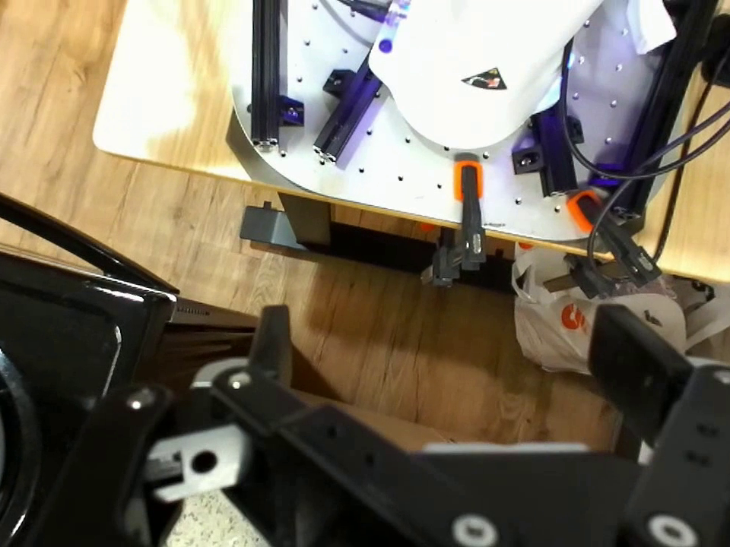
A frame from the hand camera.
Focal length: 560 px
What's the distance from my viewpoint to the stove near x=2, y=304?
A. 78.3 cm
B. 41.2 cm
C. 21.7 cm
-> B
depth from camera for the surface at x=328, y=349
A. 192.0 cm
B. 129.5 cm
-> B
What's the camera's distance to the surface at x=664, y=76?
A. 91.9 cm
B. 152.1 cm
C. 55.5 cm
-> C
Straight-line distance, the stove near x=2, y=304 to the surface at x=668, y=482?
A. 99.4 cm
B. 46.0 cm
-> B
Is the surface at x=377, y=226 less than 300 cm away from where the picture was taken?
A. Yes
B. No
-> A
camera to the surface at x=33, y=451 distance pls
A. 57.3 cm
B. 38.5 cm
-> B
